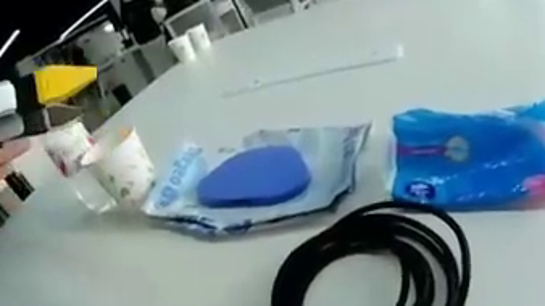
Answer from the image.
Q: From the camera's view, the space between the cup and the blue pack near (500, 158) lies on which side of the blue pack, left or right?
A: Left
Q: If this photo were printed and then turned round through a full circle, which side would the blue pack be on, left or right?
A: Right
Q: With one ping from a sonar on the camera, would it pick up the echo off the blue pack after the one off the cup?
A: No
